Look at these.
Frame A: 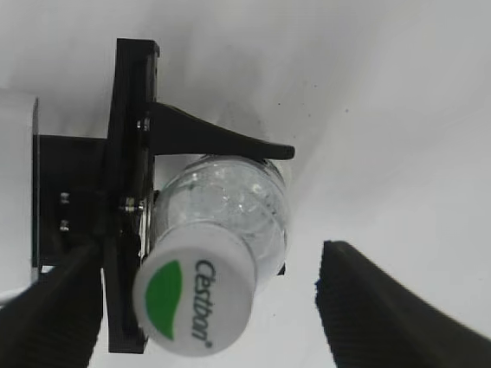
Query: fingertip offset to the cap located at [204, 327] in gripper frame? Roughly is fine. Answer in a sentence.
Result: Relative to the jaws and in their own frame, the cap located at [204, 327] is 0 cm left, 0 cm down and 2 cm back.
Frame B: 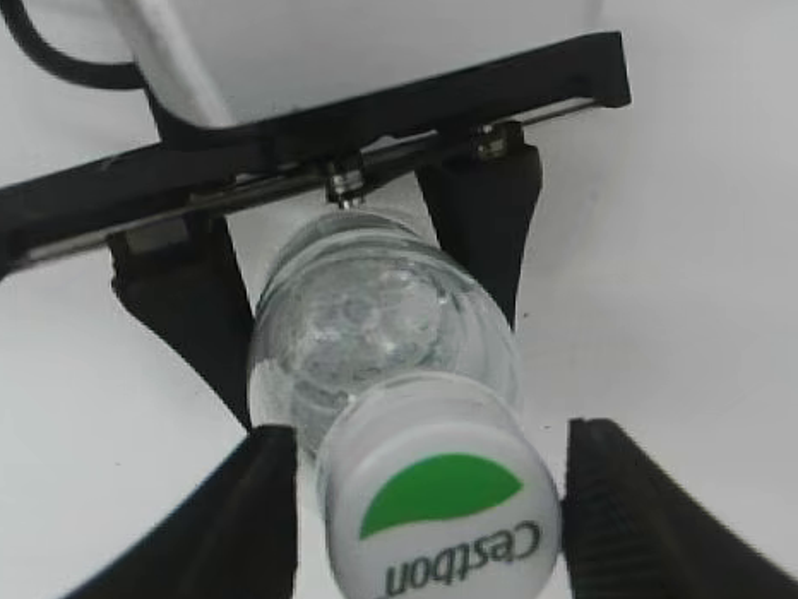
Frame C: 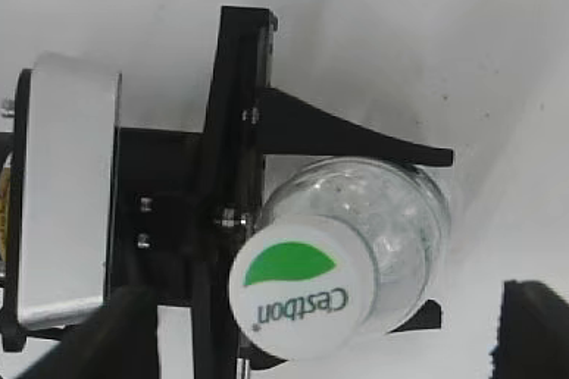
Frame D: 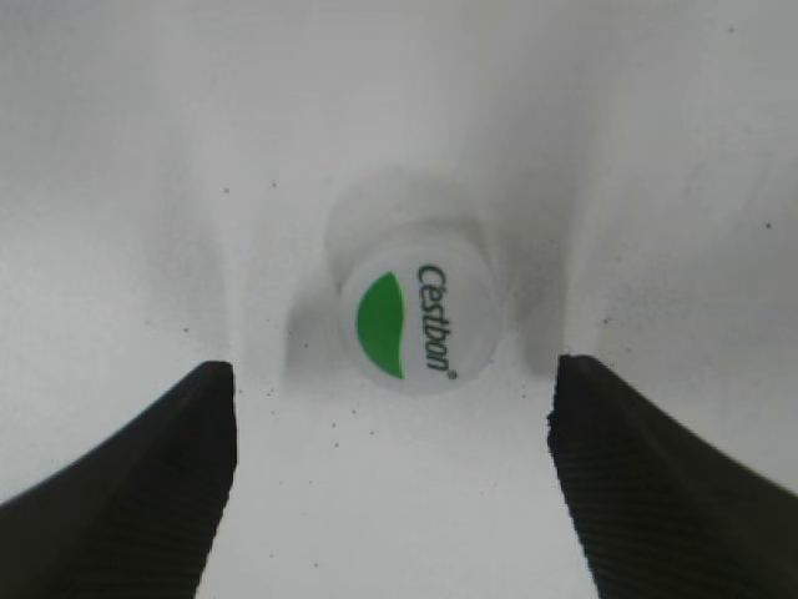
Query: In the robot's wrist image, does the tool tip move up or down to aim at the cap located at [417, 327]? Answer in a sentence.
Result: In this camera frame, the fingers aim at the cap located at [417, 327] once they move up.
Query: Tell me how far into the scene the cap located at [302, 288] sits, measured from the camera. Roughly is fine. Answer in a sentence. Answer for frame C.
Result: The depth at the cap located at [302, 288] is 15 cm.
